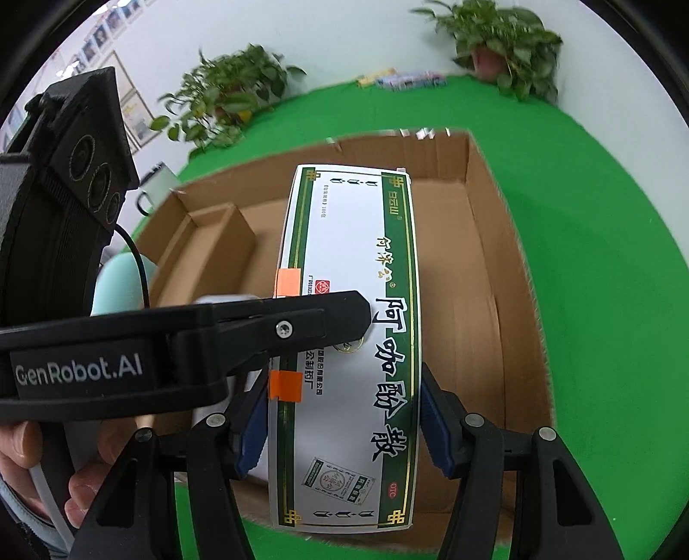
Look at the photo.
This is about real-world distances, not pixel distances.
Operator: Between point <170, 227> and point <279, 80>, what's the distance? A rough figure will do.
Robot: Point <279, 80> lies at a distance from point <170, 227> of about 80cm.
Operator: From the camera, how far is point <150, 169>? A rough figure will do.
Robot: The range from the camera to point <150, 169> is 117cm.
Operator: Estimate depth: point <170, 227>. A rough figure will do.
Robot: In this image, the depth of point <170, 227> is roughly 36cm.
